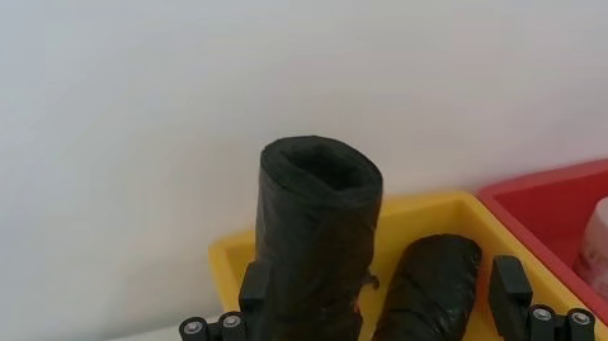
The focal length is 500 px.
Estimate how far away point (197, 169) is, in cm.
25.4
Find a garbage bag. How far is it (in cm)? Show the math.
Location: (430, 294)
Endpoints: (386, 298), (464, 325)
Size in pixels = √((464 − 386)² + (325 − 298)²) = 83 px
Actual size ≈ 5.0 cm
Depth = focal length × actual size ÷ size in pixels = 500 × 5.0 ÷ 83 = 30.1 cm
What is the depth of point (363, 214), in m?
0.180
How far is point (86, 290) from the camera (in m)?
0.269
